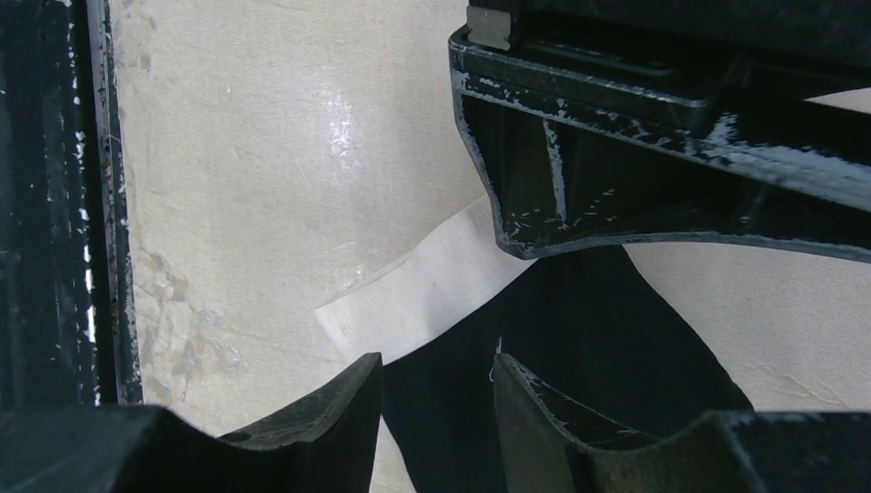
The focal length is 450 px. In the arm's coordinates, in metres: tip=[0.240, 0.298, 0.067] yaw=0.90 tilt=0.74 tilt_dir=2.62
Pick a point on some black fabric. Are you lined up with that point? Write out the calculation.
Black fabric: pixel (584, 324)
Going straight down, the gripper lands at: (453, 331)
Error right in the picture ~ 0.056 m
Error up in the picture ~ 0.005 m
Picture right, in the arm's axes = (cos(yaw), sin(yaw)) = (cos(0.90), sin(0.90)) = (0.622, 0.783)
Picture up, in the arm's axes = (-sin(yaw), cos(yaw)) = (-0.783, 0.622)
Move = error right * picture right + error up * picture up = 0.056 * (0.622, 0.783) + 0.005 * (-0.783, 0.622) = (0.031, 0.047) m
Target = tip + move = (0.240, 0.298) + (0.031, 0.047) = (0.271, 0.345) m
Length of the move = sqrt(0.031**2 + 0.047**2) = 0.056 m
Lined up (within 0.02 m)? 0.056 >= 0.02, so no
